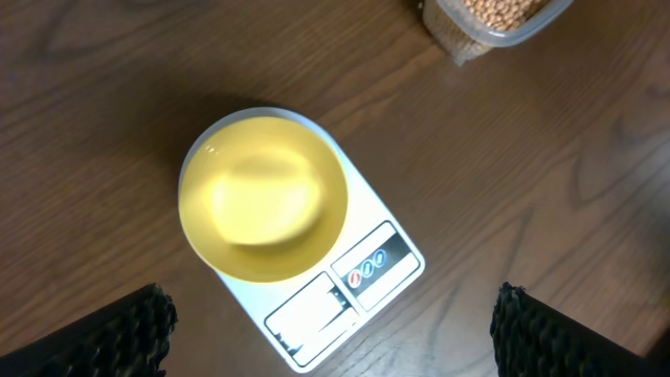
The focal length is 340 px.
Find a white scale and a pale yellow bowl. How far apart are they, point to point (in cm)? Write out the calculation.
White scale: at (308, 310), depth ≈ 29.5 cm
Pale yellow bowl: at (264, 190), depth ≈ 28.4 cm
Difference in the image plane ≈ 11.1 cm
Depth difference = 29.5 - 28.4 = 1.1 cm
Total distance = √(difference in the image plane² + depth difference²) = √(11.1² + 1.1²) = 11.2 cm
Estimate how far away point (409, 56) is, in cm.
36.6
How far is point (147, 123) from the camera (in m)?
0.32
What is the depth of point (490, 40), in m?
0.30
